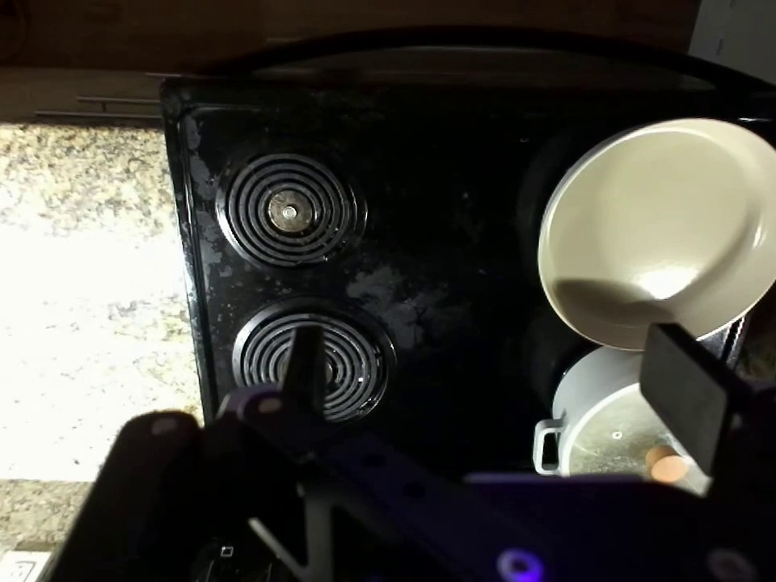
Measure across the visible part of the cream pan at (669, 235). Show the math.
Real span ≈ 24.8 cm
Edges: (699, 118), (737, 319)
Span in pixels = √((737 - 699)² + (319 - 118)²) = 205 px
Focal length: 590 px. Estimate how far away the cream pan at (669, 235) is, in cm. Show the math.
Depth = focal length · real span / span in pixels = 590 · 24.8 / 205 = 71.4 cm
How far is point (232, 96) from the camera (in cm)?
69.2
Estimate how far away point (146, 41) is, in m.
1.429
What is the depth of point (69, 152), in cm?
75.2
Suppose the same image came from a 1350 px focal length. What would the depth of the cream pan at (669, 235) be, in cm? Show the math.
Depth = focal length · real span / span in pixels = 1350 · 24.8 / 205 = 163.3 cm
